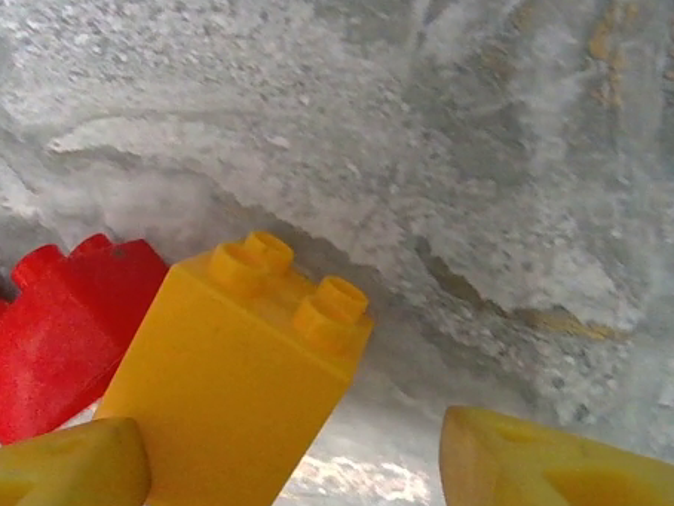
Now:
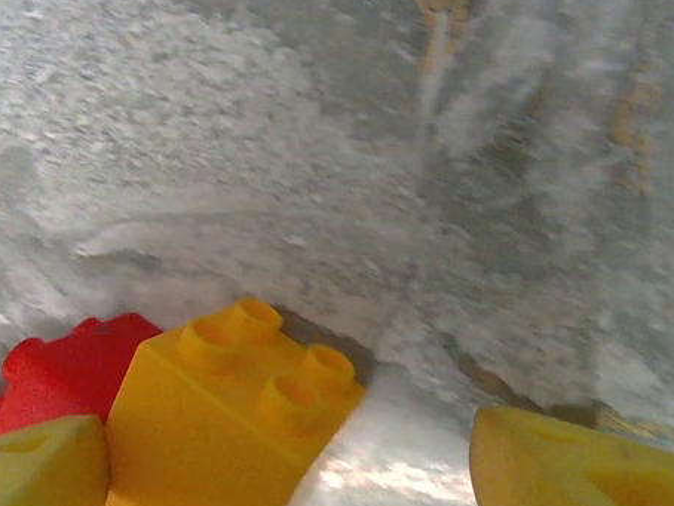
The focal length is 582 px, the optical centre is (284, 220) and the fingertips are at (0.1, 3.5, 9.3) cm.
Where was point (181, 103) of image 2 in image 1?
out of view
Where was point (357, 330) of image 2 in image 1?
[333, 232]
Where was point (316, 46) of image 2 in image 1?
out of view
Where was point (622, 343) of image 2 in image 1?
[584, 249]
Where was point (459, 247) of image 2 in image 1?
[439, 152]
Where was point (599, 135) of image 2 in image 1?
[578, 50]
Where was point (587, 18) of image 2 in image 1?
out of view
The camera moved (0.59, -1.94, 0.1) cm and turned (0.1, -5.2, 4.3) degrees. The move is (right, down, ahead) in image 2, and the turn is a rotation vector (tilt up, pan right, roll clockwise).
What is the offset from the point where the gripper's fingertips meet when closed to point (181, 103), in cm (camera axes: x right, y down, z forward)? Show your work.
In image 1: out of view, so can't triangulate
Depth by eye ≈ 11.6 cm
Right of the camera = (x − centre x) × depth ÷ focal length = (181 − 284) × 11.6 ÷ 582 = -2.1 cm
Down from the camera = (y − centre y) × depth ÷ focal length = (103 − 220) × 11.6 ÷ 582 = -2.3 cm
Offset = (right, down, depth) − fingertips = (-2.1, -2.3, 11.6) − (0.1, 3.5, 9.3) = (-2.2, -5.8, 2.3) cm
Is that point where the fingertips would close? no
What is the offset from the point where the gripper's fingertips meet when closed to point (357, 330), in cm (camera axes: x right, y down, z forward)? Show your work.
In image 1: (333, 232)
Lens distortion: small
Corrected for the turn = (333, 232) rotated by (-0.1, 5.2, -4.3) degrees = (388, 227)
Shift in y = 227 − 330 = -103 px
Pixels from centre = 227 − 220 = 7 px
Depth = (focal length × move down − pixels from centre × move ahead) ÷ shift = (582 × (-1.94) − 7 × 0.1) ÷ (-103) = (-1129.08 − 0.7) ÷ (-103) = -1129.78 ÷ (-103) = 11.0 cm
Right of the camera = (x − centre x) × depth ÷ focal length = (357 − 284) × 11.0 ÷ 582 = 1.4 cm
Down from the camera = (y − centre y) × depth ÷ focal length = (330 − 220) × 11.0 ÷ 582 = 2.1 cm
Offset = (right, down, depth) − fingertips = (1.4, 2.1, 11.0) − (0.1, 3.5, 9.3) = (1.3, -1.4, 1.7) cm
Is that point where the fingertips would close? no
